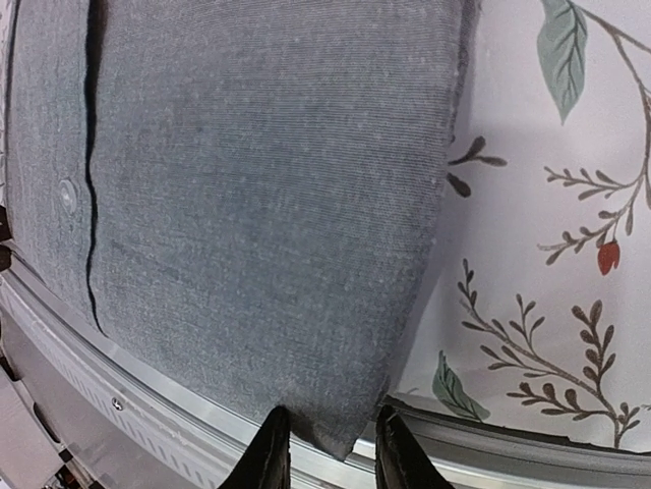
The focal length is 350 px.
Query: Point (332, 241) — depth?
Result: Maybe 7.5 centimeters.
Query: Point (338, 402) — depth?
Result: Maybe 9.0 centimeters.
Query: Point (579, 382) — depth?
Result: Maybe 7.2 centimeters.
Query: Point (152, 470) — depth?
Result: Maybe 22.1 centimeters.
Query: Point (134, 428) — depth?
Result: Maybe 19.6 centimeters.
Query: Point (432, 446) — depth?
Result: Maybe 9.8 centimeters.
